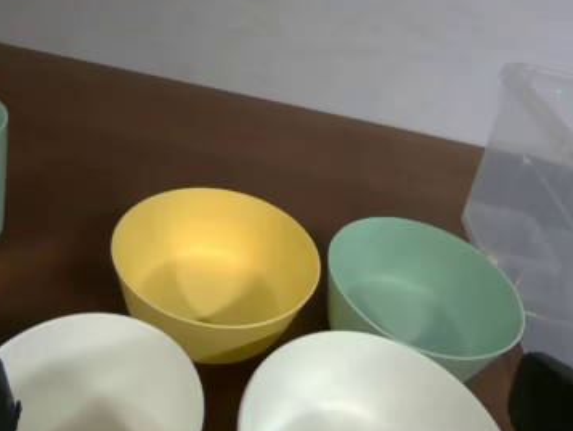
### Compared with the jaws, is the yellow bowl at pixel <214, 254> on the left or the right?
Left

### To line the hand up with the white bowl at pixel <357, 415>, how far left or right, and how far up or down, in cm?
4.7 cm to the right, then 14.8 cm down

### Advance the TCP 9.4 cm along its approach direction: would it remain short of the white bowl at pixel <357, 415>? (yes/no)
Yes

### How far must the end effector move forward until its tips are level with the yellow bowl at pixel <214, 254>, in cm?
Around 23.5 cm

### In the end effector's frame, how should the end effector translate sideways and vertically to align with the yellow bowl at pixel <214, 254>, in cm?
3.7 cm to the left, then 12.0 cm down

